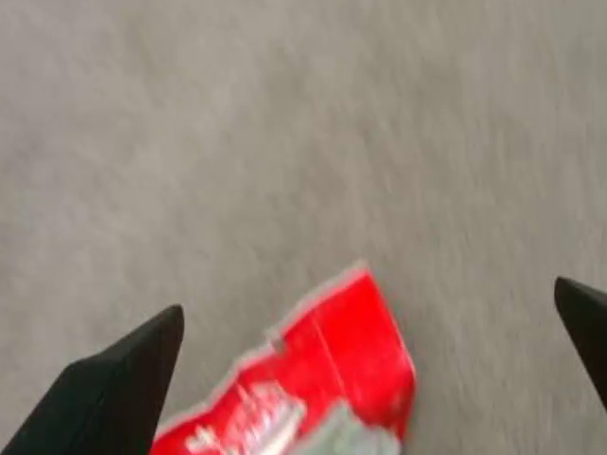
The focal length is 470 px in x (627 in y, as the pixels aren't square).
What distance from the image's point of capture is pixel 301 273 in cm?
30.5

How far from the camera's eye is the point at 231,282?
31.0cm

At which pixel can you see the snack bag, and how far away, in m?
(278, 448), 0.227 m

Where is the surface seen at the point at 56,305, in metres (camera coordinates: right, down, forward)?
(-0.165, 0.040, 0.323)

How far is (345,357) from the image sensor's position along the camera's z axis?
0.792 ft

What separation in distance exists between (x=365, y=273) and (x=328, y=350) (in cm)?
4.7

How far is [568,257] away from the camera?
0.923 feet

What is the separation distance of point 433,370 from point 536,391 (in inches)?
2.24

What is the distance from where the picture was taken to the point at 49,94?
0.41 m

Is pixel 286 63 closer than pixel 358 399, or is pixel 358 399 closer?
pixel 358 399

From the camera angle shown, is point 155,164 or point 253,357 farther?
point 155,164

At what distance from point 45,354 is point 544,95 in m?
0.37

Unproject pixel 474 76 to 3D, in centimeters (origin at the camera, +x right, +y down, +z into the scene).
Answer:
(13.1, -8.7, 35.3)

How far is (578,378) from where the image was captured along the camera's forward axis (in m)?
0.25

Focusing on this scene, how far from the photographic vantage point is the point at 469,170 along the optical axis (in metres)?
0.32

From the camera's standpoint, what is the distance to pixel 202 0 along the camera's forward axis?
1.433ft

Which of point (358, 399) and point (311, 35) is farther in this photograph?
point (311, 35)

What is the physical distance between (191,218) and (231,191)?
32 millimetres
